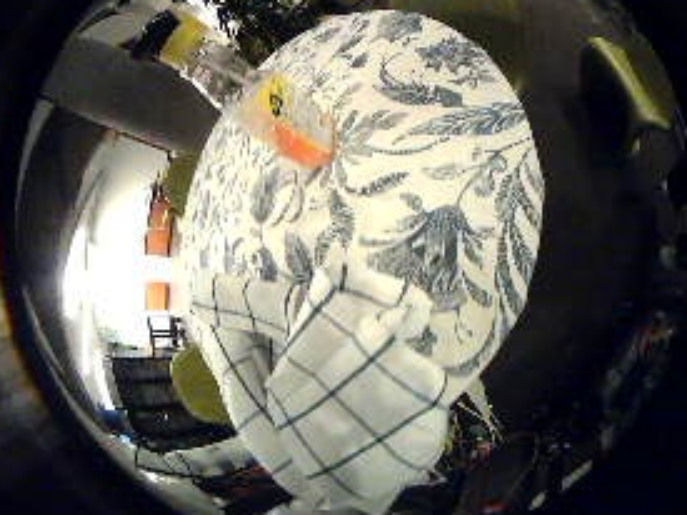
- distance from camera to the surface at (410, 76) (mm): 136
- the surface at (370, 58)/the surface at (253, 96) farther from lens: surface at (370, 58)
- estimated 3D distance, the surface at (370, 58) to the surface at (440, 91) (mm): 131
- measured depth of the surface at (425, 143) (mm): 135
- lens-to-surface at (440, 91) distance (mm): 121
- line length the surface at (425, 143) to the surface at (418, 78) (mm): 88
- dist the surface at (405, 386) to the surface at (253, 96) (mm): 247
